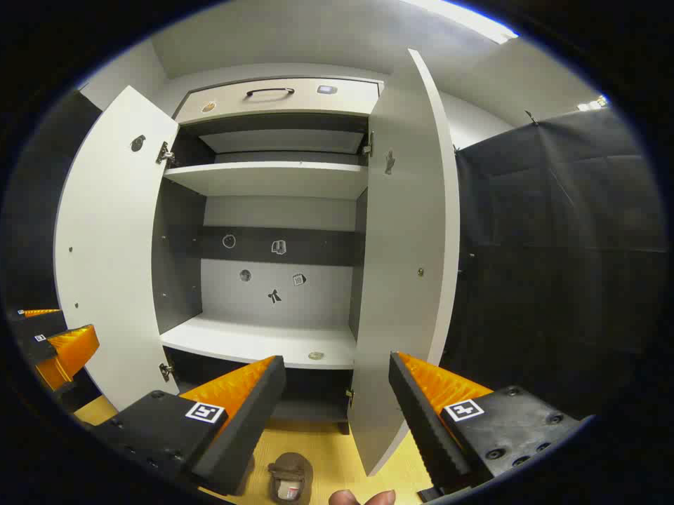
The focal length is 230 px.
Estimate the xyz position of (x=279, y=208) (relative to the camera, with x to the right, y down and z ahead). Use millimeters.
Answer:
(-182, -160, 693)

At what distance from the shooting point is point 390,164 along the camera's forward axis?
29.8 centimetres

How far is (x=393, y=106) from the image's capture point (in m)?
0.275

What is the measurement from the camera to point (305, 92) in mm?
405

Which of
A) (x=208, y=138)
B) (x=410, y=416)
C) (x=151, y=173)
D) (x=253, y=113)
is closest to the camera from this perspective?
(x=410, y=416)

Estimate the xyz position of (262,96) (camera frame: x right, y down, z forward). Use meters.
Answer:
(-0.174, -0.423, 0.391)

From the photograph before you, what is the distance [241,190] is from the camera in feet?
1.959

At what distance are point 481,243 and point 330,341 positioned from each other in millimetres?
910

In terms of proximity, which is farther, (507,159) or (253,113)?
(507,159)

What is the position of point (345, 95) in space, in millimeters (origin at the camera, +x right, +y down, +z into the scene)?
(21, -430, 418)

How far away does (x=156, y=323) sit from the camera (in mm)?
378

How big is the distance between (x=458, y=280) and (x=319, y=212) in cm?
87.4

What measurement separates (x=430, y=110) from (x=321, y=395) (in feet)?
2.403

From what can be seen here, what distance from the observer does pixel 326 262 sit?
70.4 cm

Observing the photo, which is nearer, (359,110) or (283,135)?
(359,110)

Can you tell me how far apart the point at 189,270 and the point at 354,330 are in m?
0.530

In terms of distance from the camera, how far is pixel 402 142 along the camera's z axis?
0.250m

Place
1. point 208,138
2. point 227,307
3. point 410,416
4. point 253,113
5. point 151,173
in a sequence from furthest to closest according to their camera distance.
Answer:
point 227,307, point 208,138, point 253,113, point 151,173, point 410,416

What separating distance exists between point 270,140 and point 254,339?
24.81 inches

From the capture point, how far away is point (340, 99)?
0.416 meters

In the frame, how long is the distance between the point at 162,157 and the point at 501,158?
1.336 m

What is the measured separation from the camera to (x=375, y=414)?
0.249m

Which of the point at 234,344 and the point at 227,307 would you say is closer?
the point at 234,344
